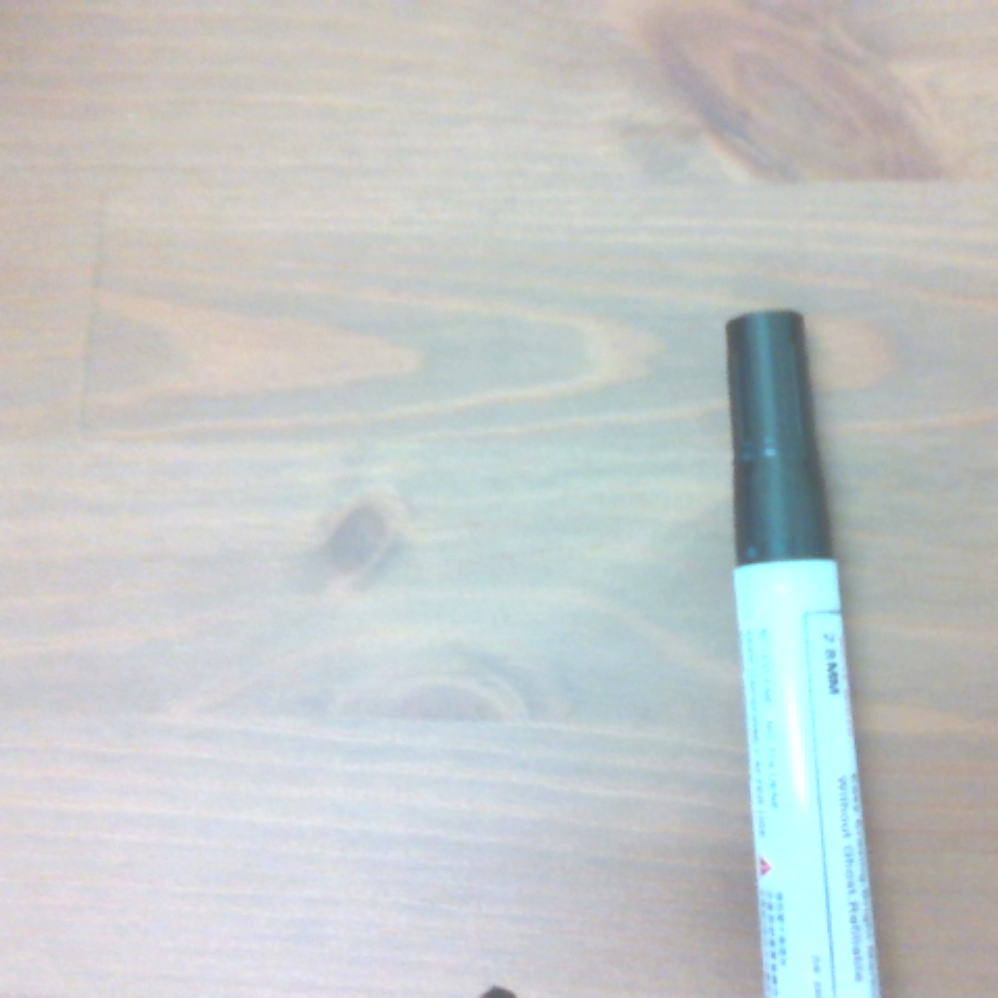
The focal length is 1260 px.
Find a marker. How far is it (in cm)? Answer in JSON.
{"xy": [813, 893], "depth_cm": 18.6}
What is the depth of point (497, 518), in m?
0.21
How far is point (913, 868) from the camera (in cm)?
19.5
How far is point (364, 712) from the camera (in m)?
0.20
